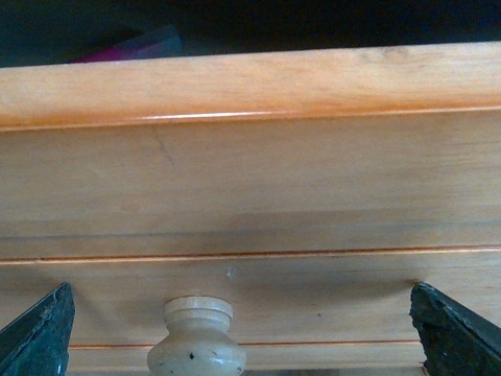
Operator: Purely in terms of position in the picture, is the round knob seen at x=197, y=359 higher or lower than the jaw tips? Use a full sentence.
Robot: In the picture, the round knob seen at x=197, y=359 appears lower than the jaw tips.
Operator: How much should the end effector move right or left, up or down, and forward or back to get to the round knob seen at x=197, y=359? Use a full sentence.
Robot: To bring the fingertips to the round knob seen at x=197, y=359, the gripper must move 0.009 metres to the left, 0.006 metres down and 0.014 metres back.
